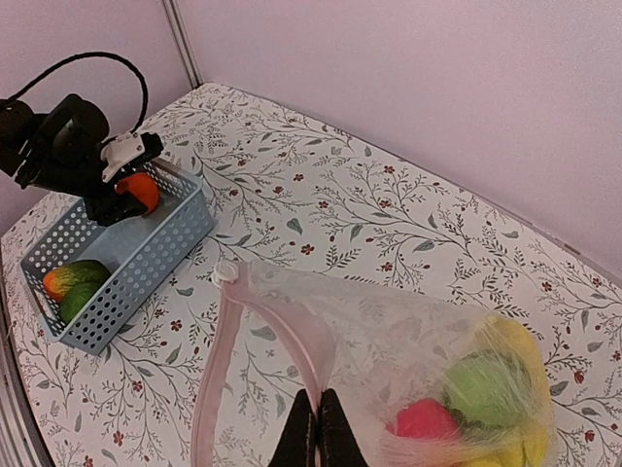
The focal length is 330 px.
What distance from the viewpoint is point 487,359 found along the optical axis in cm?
28.8

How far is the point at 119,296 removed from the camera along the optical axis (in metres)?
0.365

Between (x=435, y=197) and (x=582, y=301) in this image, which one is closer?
(x=582, y=301)

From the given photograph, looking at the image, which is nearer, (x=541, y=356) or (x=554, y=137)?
(x=541, y=356)

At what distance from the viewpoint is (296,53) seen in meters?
0.551

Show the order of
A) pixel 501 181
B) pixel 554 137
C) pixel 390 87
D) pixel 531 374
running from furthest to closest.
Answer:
pixel 390 87 → pixel 501 181 → pixel 554 137 → pixel 531 374

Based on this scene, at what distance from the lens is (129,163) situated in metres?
0.400

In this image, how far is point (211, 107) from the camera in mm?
723

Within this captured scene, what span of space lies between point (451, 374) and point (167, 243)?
374mm

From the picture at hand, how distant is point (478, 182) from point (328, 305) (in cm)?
30.3

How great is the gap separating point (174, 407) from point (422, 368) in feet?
0.919

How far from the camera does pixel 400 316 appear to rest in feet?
1.174

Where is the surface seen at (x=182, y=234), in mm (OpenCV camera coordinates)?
(-177, 5, 427)

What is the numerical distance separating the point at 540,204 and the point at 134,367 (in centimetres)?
60.1

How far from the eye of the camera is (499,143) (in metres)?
0.398

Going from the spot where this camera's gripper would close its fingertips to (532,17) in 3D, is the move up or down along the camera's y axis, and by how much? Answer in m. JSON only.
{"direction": "up", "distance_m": 0.286}

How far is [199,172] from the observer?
57.3 centimetres

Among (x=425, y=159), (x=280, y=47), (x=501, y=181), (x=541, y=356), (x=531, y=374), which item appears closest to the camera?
(x=531, y=374)

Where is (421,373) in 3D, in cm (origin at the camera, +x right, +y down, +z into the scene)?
(11.2, 14.6, 30.8)

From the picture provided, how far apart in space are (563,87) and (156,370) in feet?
1.943

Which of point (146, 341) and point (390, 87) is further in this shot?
point (390, 87)

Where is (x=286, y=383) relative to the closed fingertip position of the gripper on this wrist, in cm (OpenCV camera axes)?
(-3.0, 11.3, 23.9)

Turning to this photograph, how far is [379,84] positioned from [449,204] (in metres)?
0.215

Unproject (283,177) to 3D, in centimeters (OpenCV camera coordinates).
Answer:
(-4.8, -8.7, 53.4)

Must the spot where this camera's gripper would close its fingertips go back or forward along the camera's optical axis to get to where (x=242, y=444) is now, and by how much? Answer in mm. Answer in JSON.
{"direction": "forward", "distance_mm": 198}

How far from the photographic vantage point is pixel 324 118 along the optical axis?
62.4cm

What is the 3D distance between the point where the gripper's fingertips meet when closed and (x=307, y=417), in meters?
0.020
